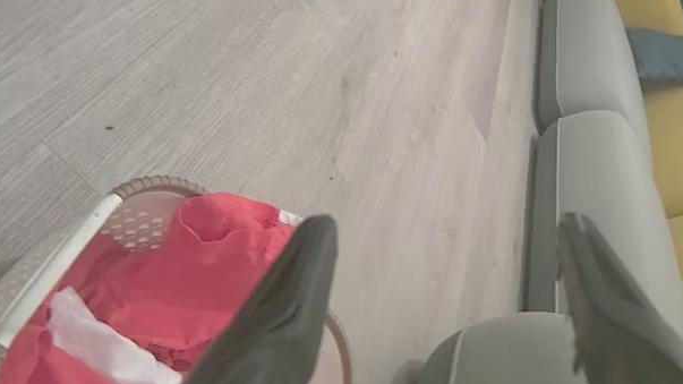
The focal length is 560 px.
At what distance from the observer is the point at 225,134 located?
74.3 cm

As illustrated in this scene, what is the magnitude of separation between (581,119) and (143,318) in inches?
68.23

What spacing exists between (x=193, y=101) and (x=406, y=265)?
482mm

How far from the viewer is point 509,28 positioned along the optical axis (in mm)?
2101

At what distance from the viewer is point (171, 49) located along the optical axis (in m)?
0.71

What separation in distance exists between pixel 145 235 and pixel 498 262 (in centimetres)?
105.1

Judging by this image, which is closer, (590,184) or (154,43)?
(154,43)

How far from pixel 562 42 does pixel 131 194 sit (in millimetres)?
2282

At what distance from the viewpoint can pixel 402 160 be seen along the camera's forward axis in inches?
43.44

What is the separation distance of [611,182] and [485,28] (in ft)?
2.27

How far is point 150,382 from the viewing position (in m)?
0.48

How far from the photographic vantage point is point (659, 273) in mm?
1300

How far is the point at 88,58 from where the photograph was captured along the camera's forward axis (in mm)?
619

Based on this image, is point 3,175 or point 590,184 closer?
point 3,175

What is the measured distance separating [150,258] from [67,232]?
112 millimetres

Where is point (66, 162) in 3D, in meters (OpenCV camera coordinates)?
(-0.252, -0.029, 0.574)

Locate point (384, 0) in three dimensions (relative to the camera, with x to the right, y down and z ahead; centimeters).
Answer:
(9.2, -42.9, 122.1)

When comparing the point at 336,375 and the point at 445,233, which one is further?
the point at 445,233

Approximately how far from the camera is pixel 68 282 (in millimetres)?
496

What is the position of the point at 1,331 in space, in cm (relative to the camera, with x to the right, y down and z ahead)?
(-18.7, 7.7, 35.2)

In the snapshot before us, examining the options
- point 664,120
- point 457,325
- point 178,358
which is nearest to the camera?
point 178,358

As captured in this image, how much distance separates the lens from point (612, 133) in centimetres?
171.7

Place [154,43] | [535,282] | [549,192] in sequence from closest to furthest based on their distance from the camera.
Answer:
[154,43], [535,282], [549,192]
